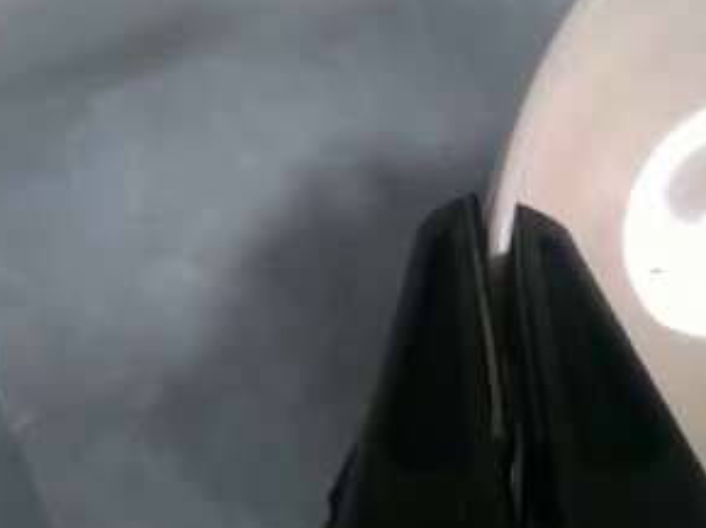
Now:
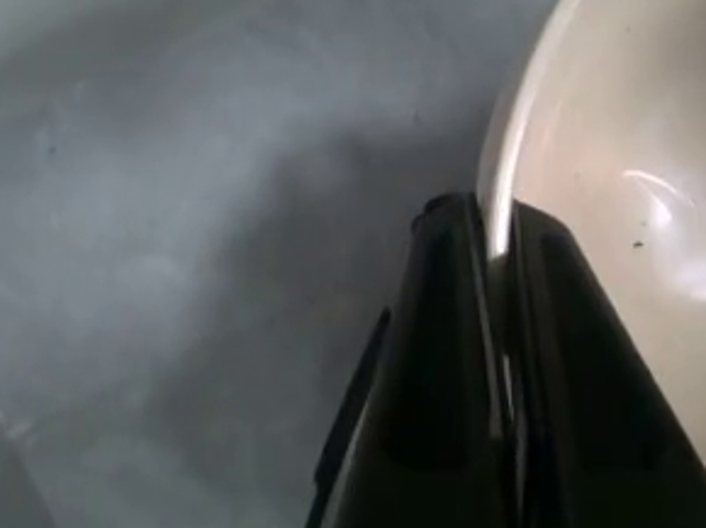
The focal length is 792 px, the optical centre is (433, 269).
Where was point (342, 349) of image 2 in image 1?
[352, 368]
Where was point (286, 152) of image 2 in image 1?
[315, 169]
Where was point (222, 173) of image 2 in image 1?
[251, 185]
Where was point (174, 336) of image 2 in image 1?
[187, 342]
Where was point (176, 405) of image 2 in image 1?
[183, 410]
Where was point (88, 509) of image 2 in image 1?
[85, 508]
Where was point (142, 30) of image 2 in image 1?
[194, 41]
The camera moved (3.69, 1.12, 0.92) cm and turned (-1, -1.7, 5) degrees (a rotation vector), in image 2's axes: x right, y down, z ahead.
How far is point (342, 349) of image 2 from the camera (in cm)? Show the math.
Same point in image 1: (352, 368)
Lens distortion: small
Without the rotation = (352, 368) rotated by (1, 1.7, -5) degrees = (384, 359)
Shift in x = 384 - 342 = 42 px
Pixels from centre = 384 - 433 = -49 px
Depth = (focal length * move right - pixels from centre * move ahead) / shift = (792 * 3.69 - (-49) * 0.92) / 42 = (2922.48 - (-45.08)) / 42 = 2967.56 / 42 = 70.7 cm
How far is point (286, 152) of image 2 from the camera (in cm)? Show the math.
Same point in image 1: (315, 169)
Lens distortion: small
Without the rotation = (315, 169) rotated by (1, 1.7, -5) degrees = (330, 165)
Shift in x = 330 - 286 = 44 px
Pixels from centre = 330 - 433 = -103 px
Depth = (focal length * move right - pixels from centre * move ahead) / shift = (792 * 3.69 - (-103) * 0.92) / 44 = (2922.48 - (-94.76)) / 44 = 3017.24 / 44 = 68.6 cm
